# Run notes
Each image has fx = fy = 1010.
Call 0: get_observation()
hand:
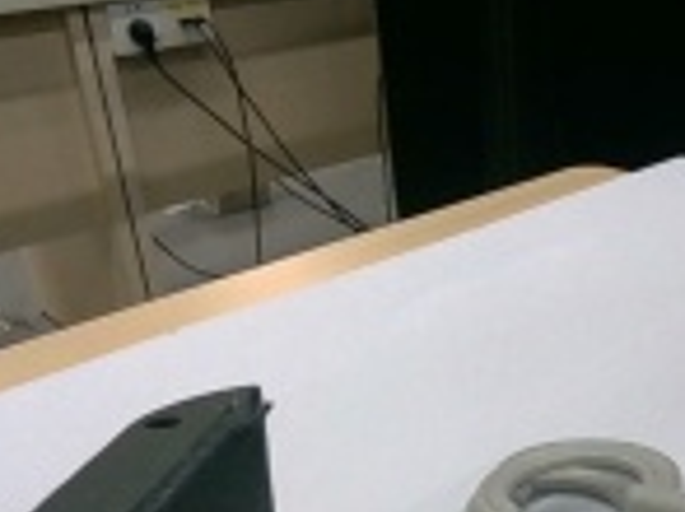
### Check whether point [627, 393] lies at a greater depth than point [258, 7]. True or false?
False.

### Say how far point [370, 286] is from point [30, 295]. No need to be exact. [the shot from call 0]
Looks like 7 ft.

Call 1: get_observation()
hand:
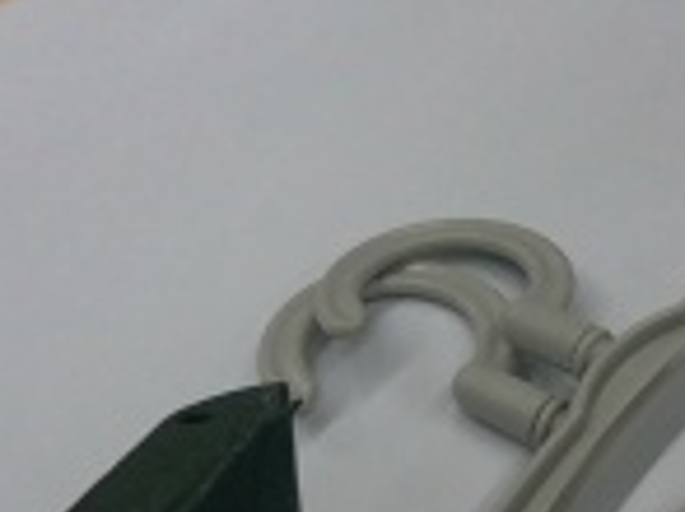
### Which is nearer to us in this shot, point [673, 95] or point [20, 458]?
point [20, 458]

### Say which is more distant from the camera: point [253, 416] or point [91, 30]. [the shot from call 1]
I think point [91, 30].

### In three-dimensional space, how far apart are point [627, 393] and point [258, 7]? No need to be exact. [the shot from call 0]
roughly 5 ft

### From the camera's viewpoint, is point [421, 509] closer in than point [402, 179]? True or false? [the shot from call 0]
True.

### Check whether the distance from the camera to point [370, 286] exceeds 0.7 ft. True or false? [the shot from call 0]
True.

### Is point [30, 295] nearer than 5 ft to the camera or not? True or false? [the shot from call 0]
False.

